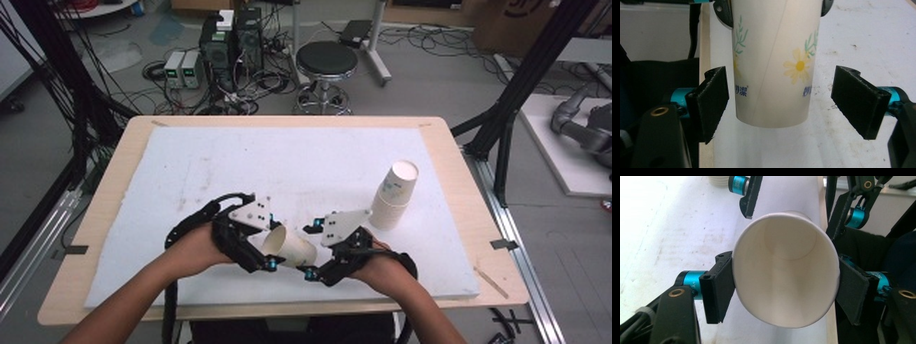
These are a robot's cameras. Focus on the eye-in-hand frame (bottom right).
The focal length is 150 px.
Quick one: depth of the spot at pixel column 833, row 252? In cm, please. The spot at pixel column 833, row 252 appears at a camera distance of 9.0 centimeters.
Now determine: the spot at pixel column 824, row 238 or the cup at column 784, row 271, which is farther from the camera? Between the spot at pixel column 824, row 238 and the cup at column 784, row 271, the object deeper in the scene is the cup at column 784, row 271.
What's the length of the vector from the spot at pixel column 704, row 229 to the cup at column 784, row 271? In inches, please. Measured point to point, the spot at pixel column 704, row 229 and the cup at column 784, row 271 are 7.1 inches apart.
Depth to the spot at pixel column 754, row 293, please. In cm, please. The range from the camera to the spot at pixel column 754, row 293 is 11.0 centimeters.
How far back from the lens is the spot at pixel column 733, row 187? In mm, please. From where the picture was taken, the spot at pixel column 733, row 187 is about 123 millimeters away.
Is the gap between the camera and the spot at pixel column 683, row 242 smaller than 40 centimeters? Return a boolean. True
